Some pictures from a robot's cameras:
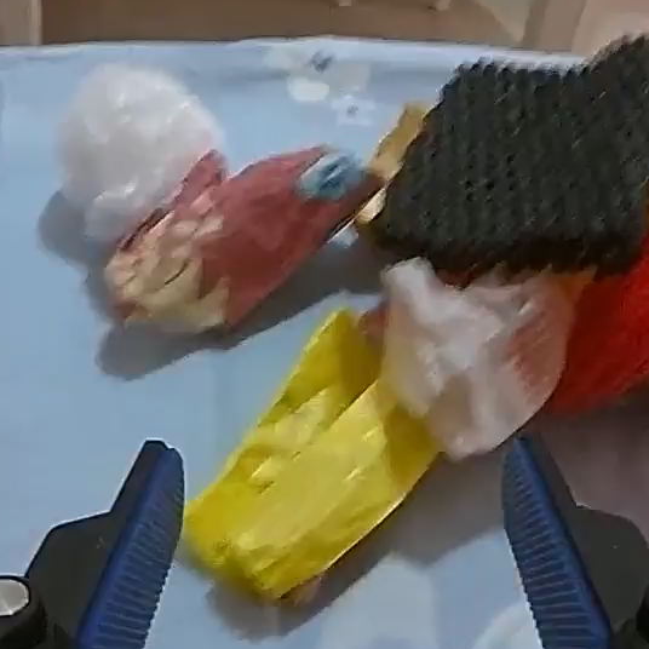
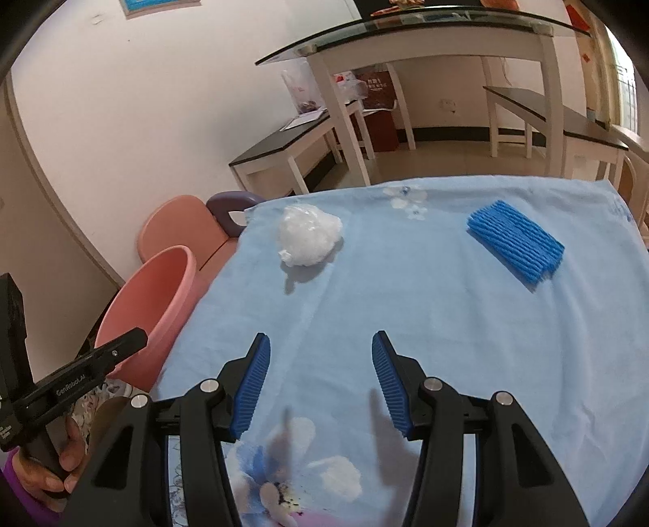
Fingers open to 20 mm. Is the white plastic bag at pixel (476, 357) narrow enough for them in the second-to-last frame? Nope
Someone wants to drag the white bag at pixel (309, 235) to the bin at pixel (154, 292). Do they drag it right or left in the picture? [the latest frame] Left
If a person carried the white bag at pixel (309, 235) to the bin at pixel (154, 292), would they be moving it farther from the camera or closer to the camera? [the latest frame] Farther
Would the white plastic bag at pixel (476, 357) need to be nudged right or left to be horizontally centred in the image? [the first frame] Left
